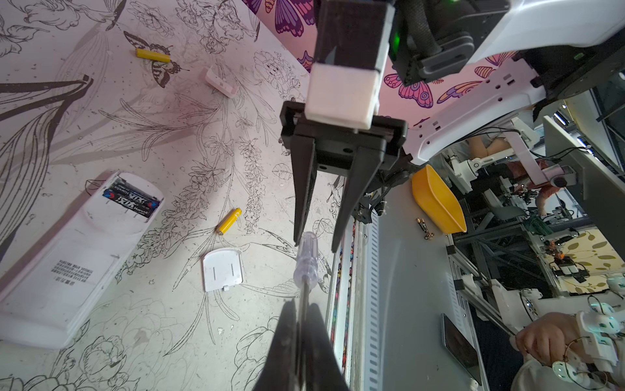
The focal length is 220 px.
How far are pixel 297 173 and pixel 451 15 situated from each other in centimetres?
18.2

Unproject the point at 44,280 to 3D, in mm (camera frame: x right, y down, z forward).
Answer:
(-202, 66, 174)

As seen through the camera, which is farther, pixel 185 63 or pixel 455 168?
pixel 455 168

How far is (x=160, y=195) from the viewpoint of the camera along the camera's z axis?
0.824 feet

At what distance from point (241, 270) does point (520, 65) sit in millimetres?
480

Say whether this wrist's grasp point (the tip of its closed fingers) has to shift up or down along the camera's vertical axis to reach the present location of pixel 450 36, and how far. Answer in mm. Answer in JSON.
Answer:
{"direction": "up", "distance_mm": 175}

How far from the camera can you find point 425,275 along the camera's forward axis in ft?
1.98

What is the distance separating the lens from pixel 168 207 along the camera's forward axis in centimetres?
26.6

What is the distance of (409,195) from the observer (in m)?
0.75

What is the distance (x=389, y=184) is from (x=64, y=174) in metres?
0.51

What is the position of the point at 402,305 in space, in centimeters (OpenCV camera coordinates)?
(22.7, 23.6, 48.5)

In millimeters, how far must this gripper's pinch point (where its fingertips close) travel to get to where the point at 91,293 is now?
202

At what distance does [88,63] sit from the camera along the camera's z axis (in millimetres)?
271

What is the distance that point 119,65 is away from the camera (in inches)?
11.64

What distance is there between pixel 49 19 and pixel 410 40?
410mm

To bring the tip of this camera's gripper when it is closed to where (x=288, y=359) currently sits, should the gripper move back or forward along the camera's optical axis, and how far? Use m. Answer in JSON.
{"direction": "back", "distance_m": 0.030}

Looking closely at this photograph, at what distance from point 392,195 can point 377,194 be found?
0.446 feet

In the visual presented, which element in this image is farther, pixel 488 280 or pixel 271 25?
pixel 488 280

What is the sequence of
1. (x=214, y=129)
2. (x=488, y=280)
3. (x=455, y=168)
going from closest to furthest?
1. (x=214, y=129)
2. (x=488, y=280)
3. (x=455, y=168)

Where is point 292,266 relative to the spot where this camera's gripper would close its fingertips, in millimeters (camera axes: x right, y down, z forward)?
(-11, 60, 252)

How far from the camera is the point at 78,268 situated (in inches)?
7.38

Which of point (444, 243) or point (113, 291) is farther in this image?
point (444, 243)

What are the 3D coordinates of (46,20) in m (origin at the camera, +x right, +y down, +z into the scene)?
(-0.303, -0.191, 0.261)

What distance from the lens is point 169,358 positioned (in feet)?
0.70

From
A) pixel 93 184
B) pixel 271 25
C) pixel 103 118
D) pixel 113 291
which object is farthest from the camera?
pixel 271 25

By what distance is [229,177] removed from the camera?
0.34m

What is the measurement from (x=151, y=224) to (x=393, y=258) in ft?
1.63
